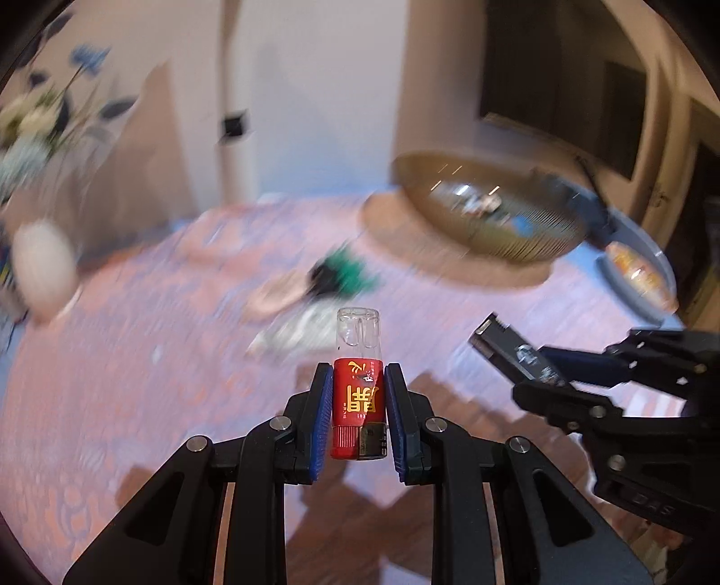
> Quick one: the spot at (x=303, y=304) nearer the lens than the red lighter at (x=359, y=405)? Answer yes or no.
no
> Quick one: the spot at (x=238, y=122) nearer the lens than the spot at (x=209, y=418)? Answer yes or no.
no
> Quick one: the spot at (x=174, y=195) nearer the lens than the spot at (x=292, y=342)? Answer yes or no.
no
> Quick one: the spot at (x=217, y=253) nearer the lens than the spot at (x=556, y=204)? Answer yes or no.
yes
> The red lighter at (x=359, y=405) is how far from the spot at (x=292, y=342)?
9.2 centimetres
